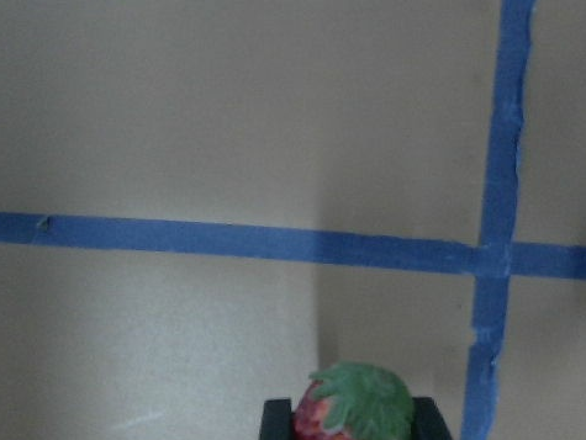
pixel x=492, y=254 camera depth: 16.6 centimetres.
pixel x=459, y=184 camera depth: 16.5 centimetres.
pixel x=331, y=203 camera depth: 17.0 centimetres.
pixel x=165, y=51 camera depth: 17.0 centimetres.
